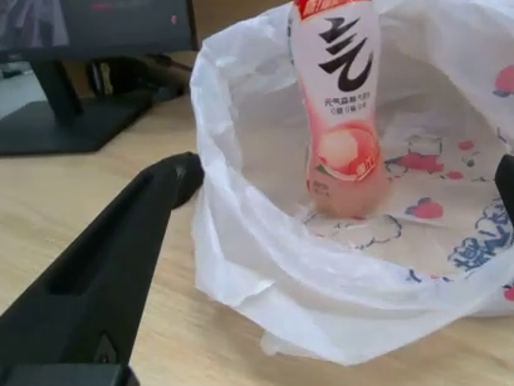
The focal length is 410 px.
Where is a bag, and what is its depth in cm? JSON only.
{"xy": [288, 326], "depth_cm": 21.8}
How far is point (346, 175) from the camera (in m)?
0.317
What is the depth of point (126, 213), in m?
0.094
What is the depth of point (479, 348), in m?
0.227
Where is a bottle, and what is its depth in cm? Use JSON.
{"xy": [339, 99], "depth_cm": 28.6}
